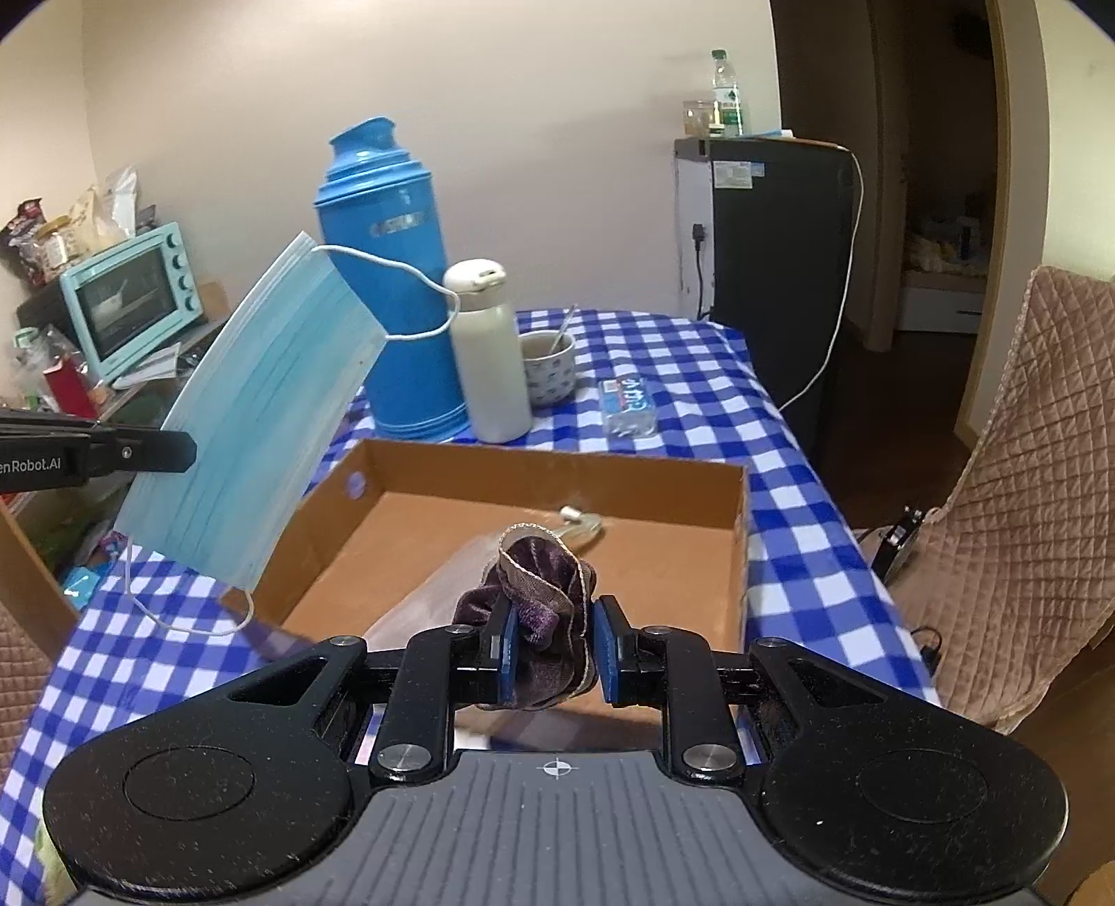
At what distance from the camera does the mask at [263, 425] appear? Answer: It's 0.243 m away.
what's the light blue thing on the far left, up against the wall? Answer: It's a small countertop oven with a glass door and knobs.
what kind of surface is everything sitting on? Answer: A table with a blue and white checkered tablecloth
Can you tell whether the tissue pack at [628, 403] is broader than 0.1 m? Return a boolean. Answer: false
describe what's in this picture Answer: A black and grey gripper holds a dark purple velvety scrunchie over an open cardboard box, while another gripper at the left holds a blue face mask, with a blue thermos and a white bottle behind.
